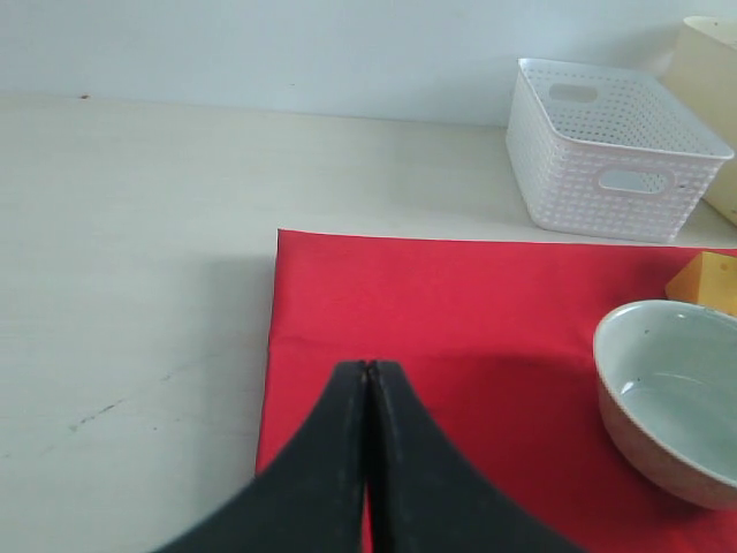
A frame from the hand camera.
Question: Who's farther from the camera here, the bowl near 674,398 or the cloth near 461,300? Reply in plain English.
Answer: Between the bowl near 674,398 and the cloth near 461,300, the object deeper in the scene is the cloth.

